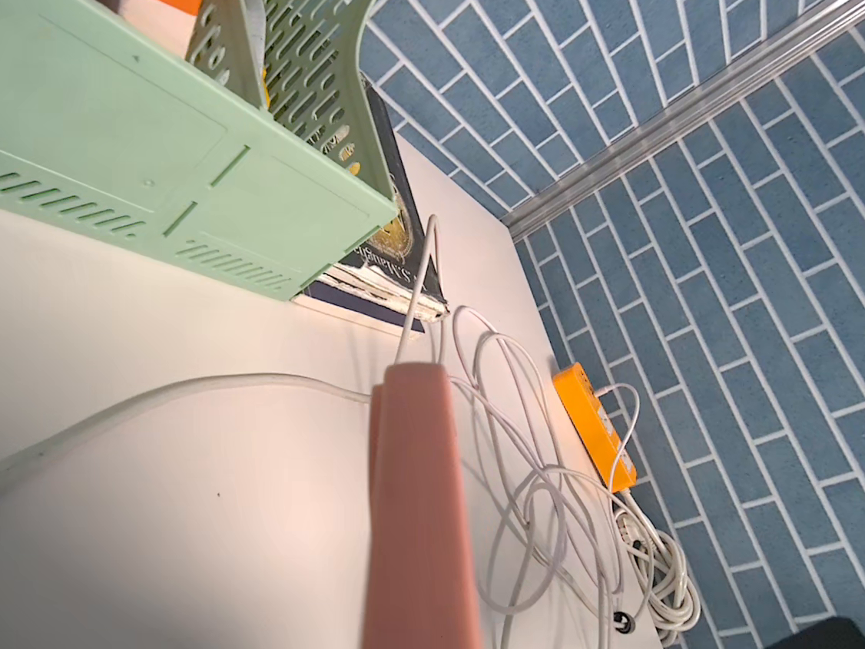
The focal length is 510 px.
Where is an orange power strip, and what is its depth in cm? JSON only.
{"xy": [572, 383], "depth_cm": 62.5}
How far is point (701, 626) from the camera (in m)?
0.614
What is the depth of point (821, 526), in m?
0.556
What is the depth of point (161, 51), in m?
0.153
